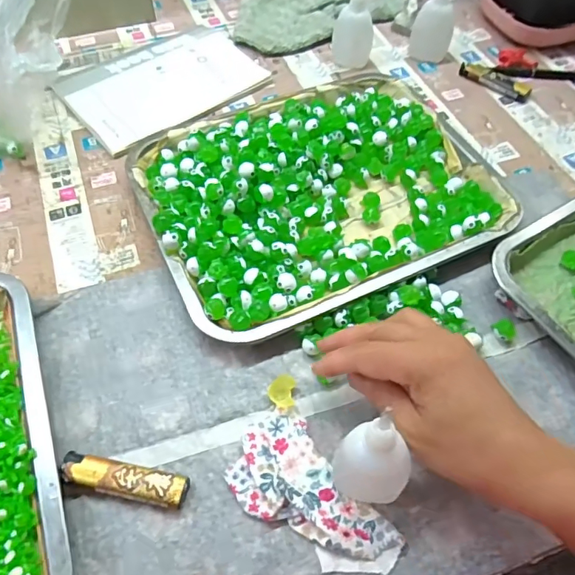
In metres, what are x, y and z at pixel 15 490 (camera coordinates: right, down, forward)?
(-0.164, 0.122, 0.300)

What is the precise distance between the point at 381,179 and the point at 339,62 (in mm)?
186

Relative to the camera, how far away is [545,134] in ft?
1.673

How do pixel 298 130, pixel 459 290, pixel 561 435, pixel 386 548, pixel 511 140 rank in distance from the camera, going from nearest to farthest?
1. pixel 386 548
2. pixel 561 435
3. pixel 459 290
4. pixel 298 130
5. pixel 511 140

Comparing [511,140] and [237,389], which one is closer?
[237,389]

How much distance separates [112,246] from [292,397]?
0.203 metres

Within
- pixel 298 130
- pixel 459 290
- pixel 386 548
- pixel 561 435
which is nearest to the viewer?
pixel 386 548

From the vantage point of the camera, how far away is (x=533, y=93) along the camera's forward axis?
54.5 cm

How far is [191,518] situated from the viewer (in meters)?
0.307

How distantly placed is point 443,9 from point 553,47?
0.156 m

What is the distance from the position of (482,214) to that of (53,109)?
440 millimetres

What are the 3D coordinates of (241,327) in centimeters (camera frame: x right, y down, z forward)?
(-3.3, 2.9, 36.1)

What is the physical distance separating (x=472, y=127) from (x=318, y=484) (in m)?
0.394

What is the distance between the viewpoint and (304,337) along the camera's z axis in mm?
367

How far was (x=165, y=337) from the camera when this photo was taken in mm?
376

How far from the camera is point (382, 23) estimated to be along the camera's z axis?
0.610m

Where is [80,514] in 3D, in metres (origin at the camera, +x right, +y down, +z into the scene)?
(-0.128, 0.140, 0.308)

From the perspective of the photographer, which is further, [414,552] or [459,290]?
[459,290]

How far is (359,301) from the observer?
38.3cm

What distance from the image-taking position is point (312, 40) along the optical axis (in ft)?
1.908

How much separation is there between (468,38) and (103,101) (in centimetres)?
43.7

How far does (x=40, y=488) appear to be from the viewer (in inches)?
11.66

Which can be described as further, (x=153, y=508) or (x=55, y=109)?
(x=55, y=109)
